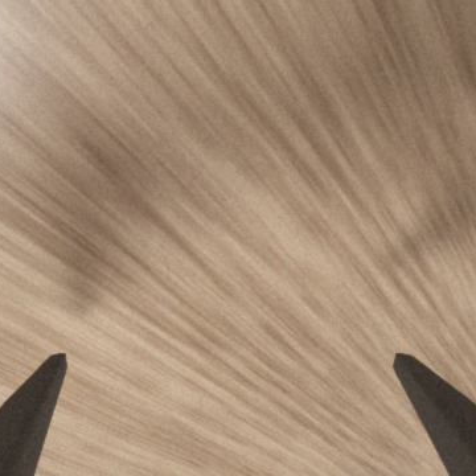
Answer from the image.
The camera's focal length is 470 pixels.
Relative to my gripper, is pixel x=369, y=136 on the left or the right? Reply in plain English.
Going by the photo, right.

What's the horizontal offset of pixel x=447, y=284 from the tool tip in this view? Give it in centimeters. Reply in plain English.
7.2 centimetres to the right or so.

Does pointing the jaws straight at pixel x=369, y=136 require an upward or a downward shift in the gripper camera image? Reply in plain English.
The answer is up.

